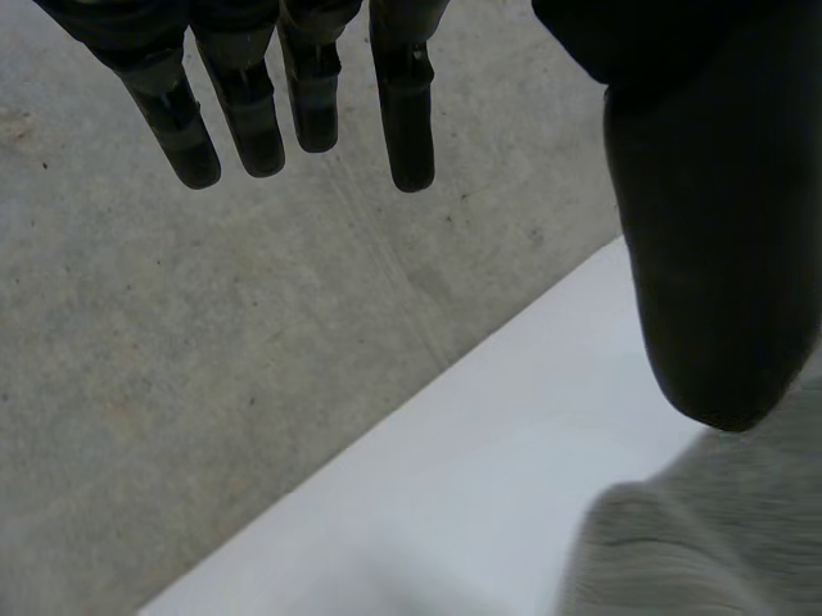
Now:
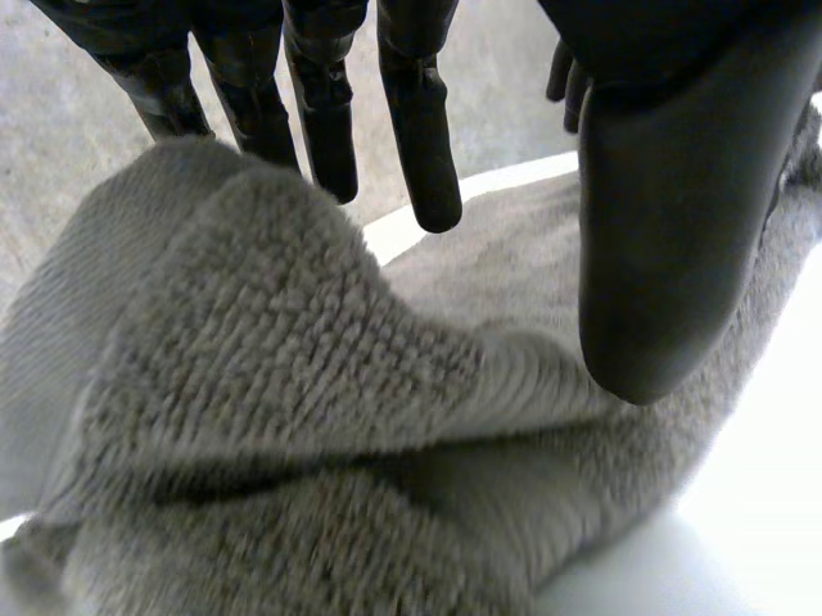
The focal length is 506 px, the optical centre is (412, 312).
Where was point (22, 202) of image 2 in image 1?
[390, 234]
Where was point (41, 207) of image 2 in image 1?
[402, 236]
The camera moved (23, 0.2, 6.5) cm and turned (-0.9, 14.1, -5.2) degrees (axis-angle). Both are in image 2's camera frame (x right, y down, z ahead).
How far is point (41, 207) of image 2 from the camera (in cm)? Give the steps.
In image 1: (402, 236)
Lens distortion: small
With the camera's turn undone = (402, 236) rotated by (0.9, -14.1, 5.2) degrees = (282, 219)
Disparity in x = 282 − 41 = 241 px
Pixels from centre = 282 − 412 = -130 px
Depth = (focal length × move right − pixels from centre × move ahead) ÷ disparity = (506 × 23 − (-130) × 6.5) ÷ 241 = (11638 − (-845)) ÷ 241 = 12483 ÷ 241 = 51.8 cm
